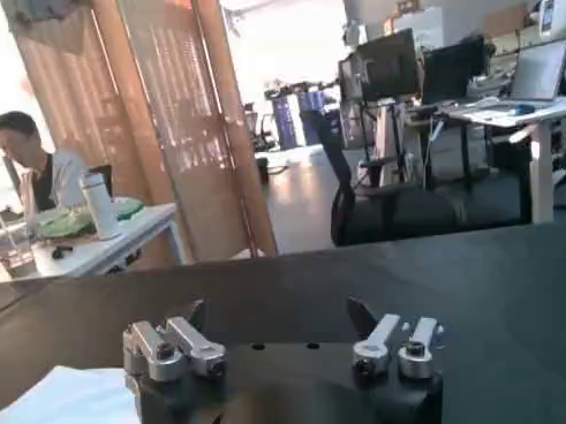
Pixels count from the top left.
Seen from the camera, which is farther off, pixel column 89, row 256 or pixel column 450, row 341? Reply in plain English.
It's pixel column 89, row 256.
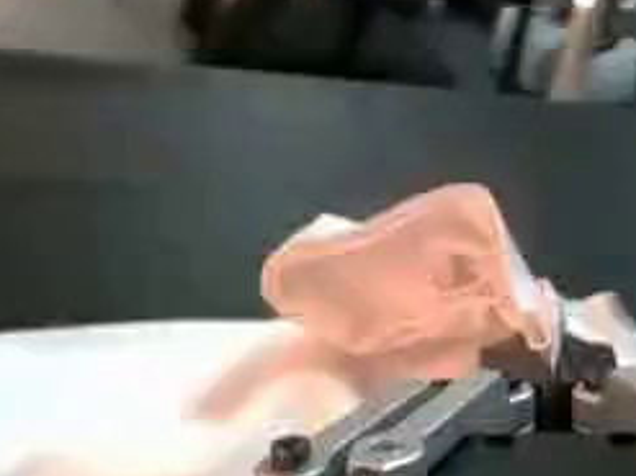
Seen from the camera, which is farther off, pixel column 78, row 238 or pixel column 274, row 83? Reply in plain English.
It's pixel column 274, row 83.
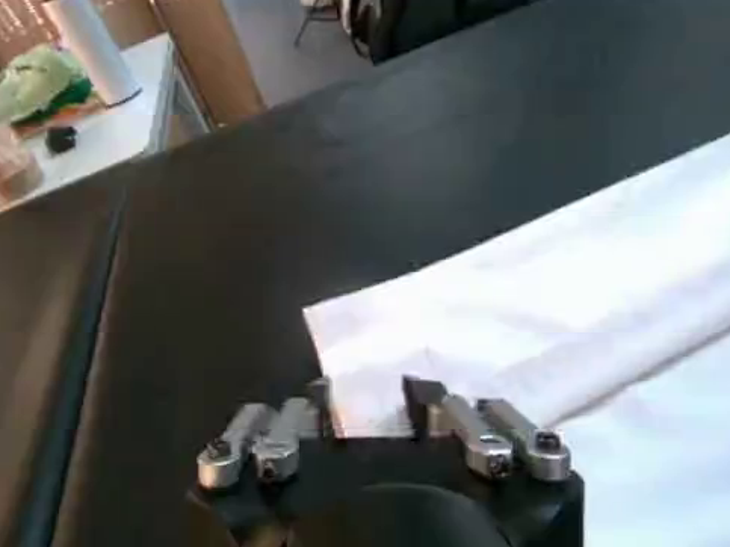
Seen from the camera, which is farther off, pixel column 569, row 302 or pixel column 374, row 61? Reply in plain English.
It's pixel column 374, row 61.
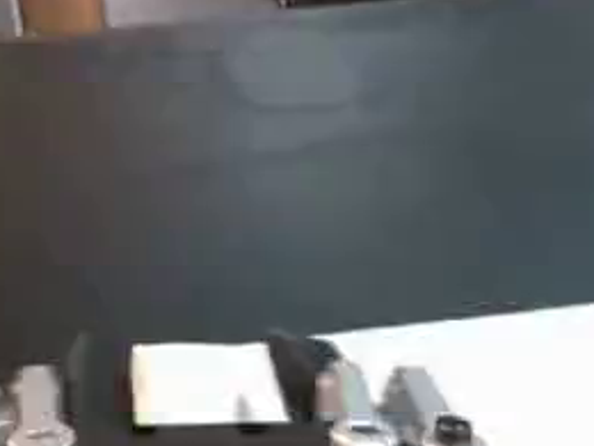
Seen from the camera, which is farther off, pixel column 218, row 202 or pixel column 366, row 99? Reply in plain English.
It's pixel column 366, row 99.
